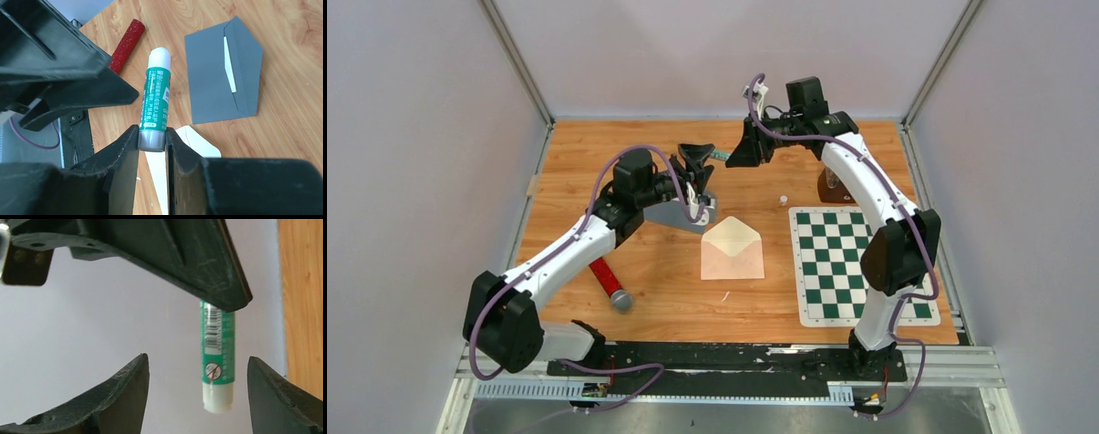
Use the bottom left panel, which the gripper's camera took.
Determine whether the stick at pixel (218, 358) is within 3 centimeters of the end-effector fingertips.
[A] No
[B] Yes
B
